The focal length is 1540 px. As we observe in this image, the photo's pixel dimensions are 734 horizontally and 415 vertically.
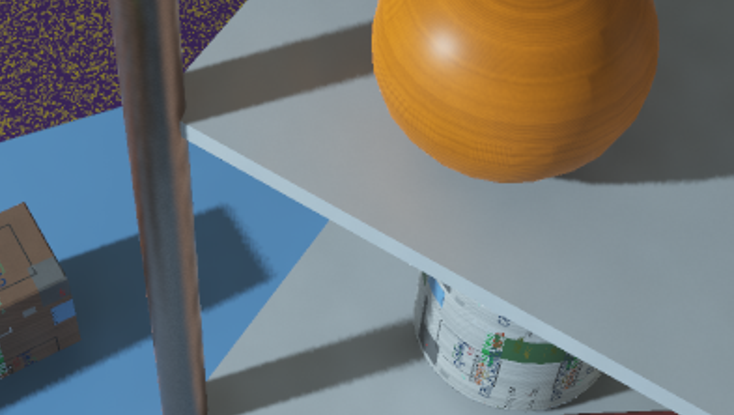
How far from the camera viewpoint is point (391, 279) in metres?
0.592

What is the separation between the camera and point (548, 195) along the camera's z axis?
1.292 feet

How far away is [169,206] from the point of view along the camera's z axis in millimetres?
429

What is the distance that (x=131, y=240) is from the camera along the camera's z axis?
1.979 feet

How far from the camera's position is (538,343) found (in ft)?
1.696

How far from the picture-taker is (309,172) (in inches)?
15.50
